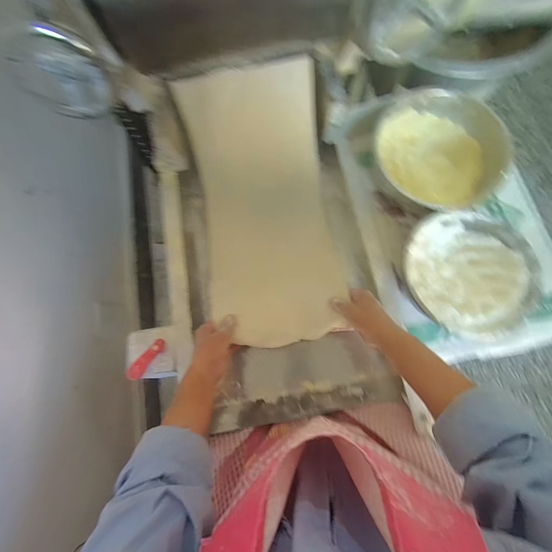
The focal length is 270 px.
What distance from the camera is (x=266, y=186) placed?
1.991ft

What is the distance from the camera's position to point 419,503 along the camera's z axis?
0.223 meters

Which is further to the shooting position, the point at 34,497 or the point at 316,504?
the point at 34,497

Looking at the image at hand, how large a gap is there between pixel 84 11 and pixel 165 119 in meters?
0.246

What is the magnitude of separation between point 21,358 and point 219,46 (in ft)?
2.110

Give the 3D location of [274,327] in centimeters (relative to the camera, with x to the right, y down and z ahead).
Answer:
(-0.3, 10.4, 53.2)

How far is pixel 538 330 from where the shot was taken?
1.662 ft

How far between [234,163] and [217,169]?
0.131 ft

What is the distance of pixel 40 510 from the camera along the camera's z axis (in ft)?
1.510

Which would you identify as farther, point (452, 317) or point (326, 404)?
point (326, 404)

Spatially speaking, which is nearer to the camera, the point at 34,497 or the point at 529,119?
the point at 34,497

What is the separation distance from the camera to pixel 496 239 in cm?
50.3

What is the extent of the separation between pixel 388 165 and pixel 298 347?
722mm

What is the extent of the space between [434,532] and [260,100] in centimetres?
66.0

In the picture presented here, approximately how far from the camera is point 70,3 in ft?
0.899

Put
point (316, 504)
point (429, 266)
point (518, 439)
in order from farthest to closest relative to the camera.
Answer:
1. point (429, 266)
2. point (518, 439)
3. point (316, 504)

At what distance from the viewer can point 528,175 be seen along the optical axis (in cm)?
125.2

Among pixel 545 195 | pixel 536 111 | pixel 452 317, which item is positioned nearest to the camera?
pixel 452 317

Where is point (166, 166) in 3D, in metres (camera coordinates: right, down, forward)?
(-0.239, -0.238, 0.581)

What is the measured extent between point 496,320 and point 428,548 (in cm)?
38.6

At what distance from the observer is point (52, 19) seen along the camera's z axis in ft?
0.866

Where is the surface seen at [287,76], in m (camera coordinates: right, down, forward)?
(0.022, -0.388, 0.517)

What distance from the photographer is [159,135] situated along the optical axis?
21.06 inches
